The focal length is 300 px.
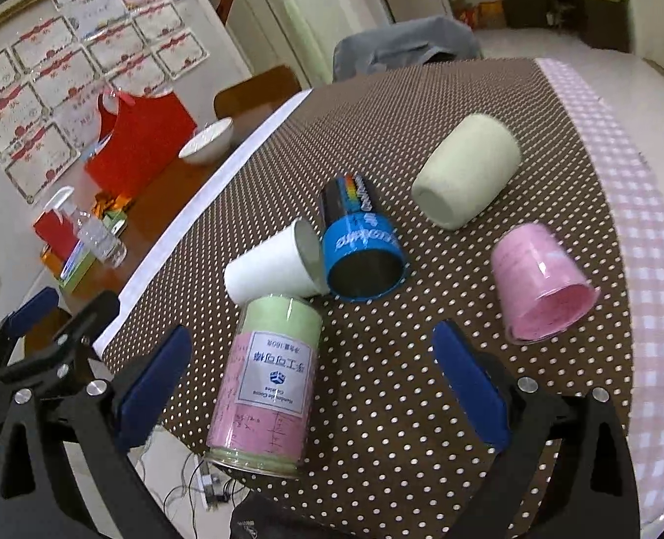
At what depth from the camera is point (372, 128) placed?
0.467m

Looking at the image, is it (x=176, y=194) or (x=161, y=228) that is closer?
(x=161, y=228)

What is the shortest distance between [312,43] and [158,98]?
1.628 m

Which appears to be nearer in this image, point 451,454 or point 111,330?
point 451,454

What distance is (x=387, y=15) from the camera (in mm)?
2501

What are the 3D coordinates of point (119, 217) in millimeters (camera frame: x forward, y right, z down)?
(705, -606, -134)

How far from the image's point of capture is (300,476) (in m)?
0.188

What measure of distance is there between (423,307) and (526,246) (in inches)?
3.94

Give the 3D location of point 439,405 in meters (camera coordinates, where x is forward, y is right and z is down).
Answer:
(0.189, 0.076, 0.097)

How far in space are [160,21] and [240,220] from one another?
1300 mm

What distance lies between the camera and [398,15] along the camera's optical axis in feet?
8.451

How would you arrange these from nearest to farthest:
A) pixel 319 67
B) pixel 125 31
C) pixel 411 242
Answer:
pixel 411 242 < pixel 125 31 < pixel 319 67

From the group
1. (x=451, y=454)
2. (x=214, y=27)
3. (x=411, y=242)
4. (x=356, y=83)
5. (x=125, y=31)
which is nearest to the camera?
(x=451, y=454)

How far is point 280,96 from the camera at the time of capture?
94.8 centimetres

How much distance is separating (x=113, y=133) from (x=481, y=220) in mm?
1006

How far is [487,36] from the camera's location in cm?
262.7

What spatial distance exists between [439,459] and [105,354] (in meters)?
0.462

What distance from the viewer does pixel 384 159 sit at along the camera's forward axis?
396 mm

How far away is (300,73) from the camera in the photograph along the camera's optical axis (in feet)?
6.915

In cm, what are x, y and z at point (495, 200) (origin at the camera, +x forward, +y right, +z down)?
(27.8, 17.1, -6.8)

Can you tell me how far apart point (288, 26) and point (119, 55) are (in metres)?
1.523

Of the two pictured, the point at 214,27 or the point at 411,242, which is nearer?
the point at 411,242

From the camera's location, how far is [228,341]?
297 millimetres
